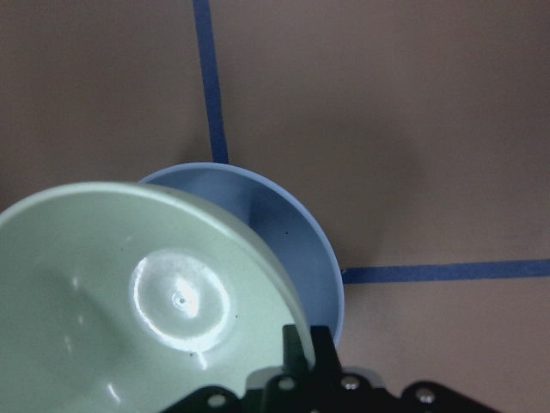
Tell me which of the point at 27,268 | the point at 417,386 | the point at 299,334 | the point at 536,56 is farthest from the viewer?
the point at 536,56

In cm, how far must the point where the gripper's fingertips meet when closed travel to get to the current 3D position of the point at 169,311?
8.3

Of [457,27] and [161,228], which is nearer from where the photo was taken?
[161,228]

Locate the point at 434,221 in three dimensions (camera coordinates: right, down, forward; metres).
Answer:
(0.089, 0.009, 0.226)

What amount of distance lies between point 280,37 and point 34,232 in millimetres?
161

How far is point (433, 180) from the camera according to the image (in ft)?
0.731

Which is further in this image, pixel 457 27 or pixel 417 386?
pixel 457 27

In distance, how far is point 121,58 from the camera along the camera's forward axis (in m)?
0.249

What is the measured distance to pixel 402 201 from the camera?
0.228 metres

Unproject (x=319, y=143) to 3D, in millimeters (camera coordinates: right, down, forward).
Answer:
(25, -37, 233)

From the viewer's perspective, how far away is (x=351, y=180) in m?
0.232

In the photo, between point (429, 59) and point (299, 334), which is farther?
point (429, 59)

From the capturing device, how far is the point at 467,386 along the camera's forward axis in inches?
9.37

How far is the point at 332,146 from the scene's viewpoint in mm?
231

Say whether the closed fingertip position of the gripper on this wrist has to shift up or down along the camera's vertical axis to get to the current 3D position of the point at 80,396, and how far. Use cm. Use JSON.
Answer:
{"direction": "down", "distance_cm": 3.1}

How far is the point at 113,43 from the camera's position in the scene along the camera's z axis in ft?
0.815

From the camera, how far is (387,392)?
115 millimetres

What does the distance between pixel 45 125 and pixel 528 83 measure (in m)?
0.293

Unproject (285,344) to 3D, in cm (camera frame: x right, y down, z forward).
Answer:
(0.3, 4.9, 14.2)

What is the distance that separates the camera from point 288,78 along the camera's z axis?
0.230 meters

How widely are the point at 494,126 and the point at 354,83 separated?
0.254 ft

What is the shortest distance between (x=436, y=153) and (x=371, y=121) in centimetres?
4.0

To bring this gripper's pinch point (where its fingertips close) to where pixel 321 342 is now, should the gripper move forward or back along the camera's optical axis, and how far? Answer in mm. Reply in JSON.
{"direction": "back", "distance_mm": 19}

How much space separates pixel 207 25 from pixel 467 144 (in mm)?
162

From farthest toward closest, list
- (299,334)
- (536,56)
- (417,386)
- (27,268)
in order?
(536,56) → (27,268) → (299,334) → (417,386)

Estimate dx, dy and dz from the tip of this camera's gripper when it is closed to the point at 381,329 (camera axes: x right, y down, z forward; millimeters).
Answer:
(52, 17, 83)

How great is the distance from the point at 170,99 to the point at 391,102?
0.132 meters
